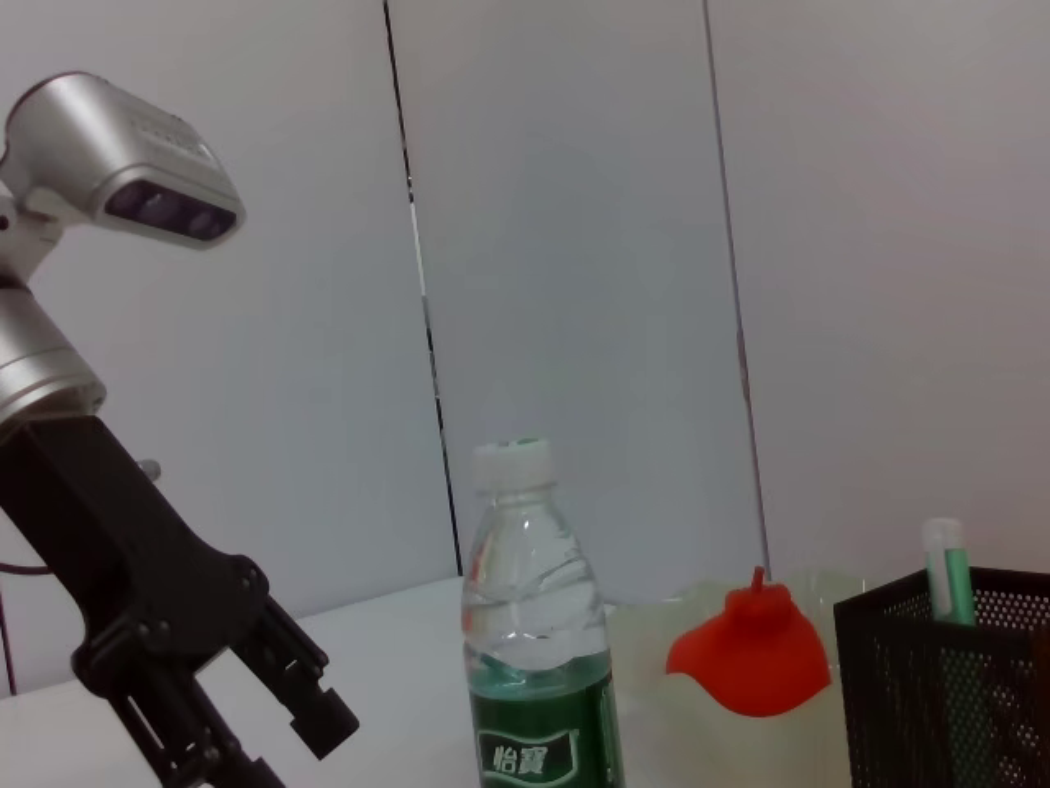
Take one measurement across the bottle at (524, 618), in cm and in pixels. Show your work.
Real span: about 5.8 cm
Endpoints: (461, 626), (602, 610)
Apparent span = sqrt((602 - 461)^2 + (626 - 610)^2) = 142 px
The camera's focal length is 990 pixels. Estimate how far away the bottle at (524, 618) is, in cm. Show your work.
Distance from the camera = focal length * real span / apparent span = 990 * 5.8 / 142 = 40.4 cm
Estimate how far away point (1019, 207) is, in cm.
52.0
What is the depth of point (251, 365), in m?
0.897
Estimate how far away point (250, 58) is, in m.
0.900
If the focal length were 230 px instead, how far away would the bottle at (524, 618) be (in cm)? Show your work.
Distance from the camera = focal length * real span / apparent span = 230 * 5.8 / 142 = 9.4 cm
